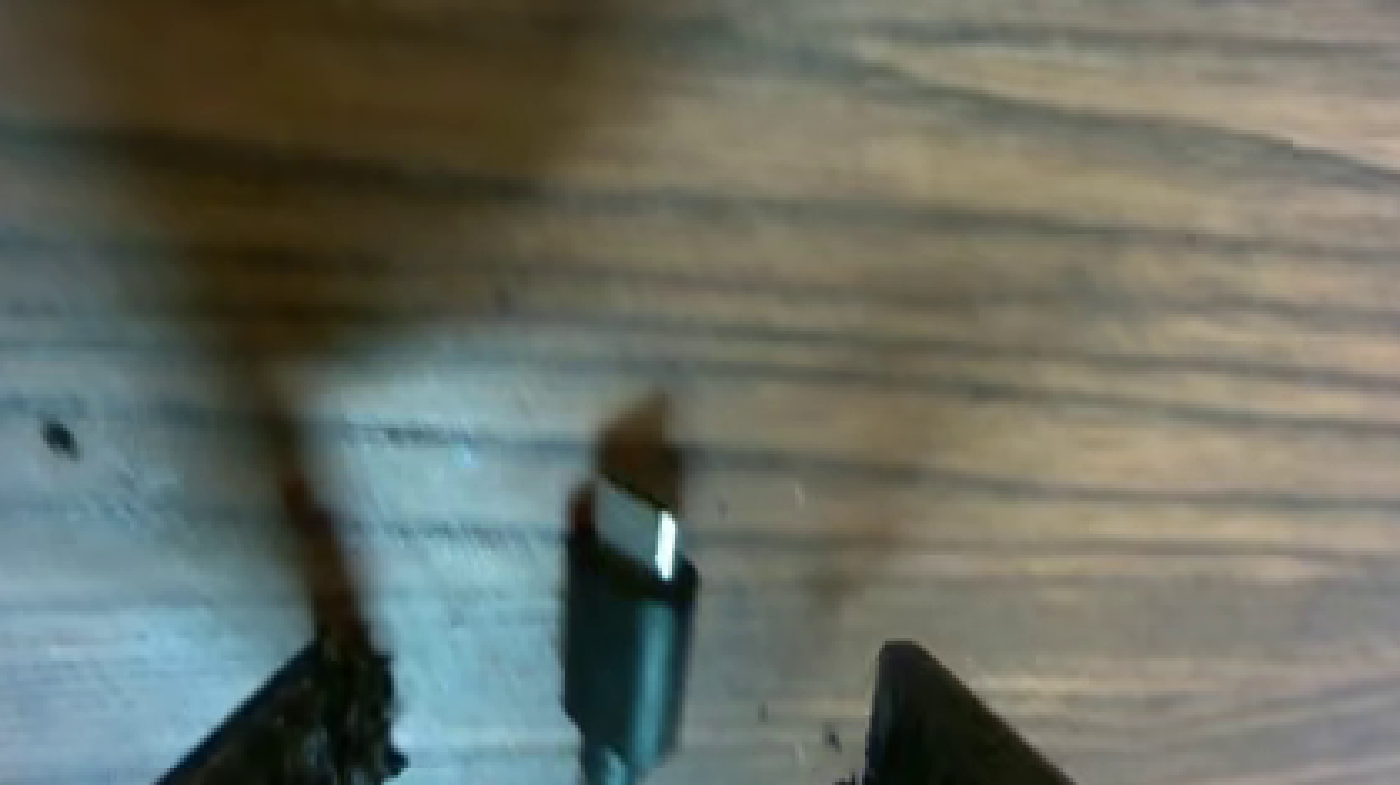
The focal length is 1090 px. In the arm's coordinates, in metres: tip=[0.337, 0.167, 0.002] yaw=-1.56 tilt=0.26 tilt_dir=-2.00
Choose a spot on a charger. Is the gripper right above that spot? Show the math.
Charger: at (626, 602)
Where the gripper would land: (628, 654)
Offset right in the picture ≈ 0.000 m
Offset up in the picture ≈ 0.005 m
Picture right, in the arm's axes = (cos(yaw), sin(yaw)) = (cos(-1.56), sin(-1.56)) = (0.011, -1.000)
Picture up, in the arm's axes = (-sin(yaw), cos(yaw)) = (1.000, 0.011)
Move = offset right · picture right + offset up · picture up = 0.000 · (0.011, -1.000) + 0.005 · (1.000, 0.011) = (0.005, 0.000) m
Goal = tip + move = (0.337, 0.167) + (0.005, 0.000) = (0.342, 0.167) m
Length of the move = √(0.005² + 0.000²) = 0.005 m
Lined up (within 0.02 m)? 0.005 < 0.02, so yes
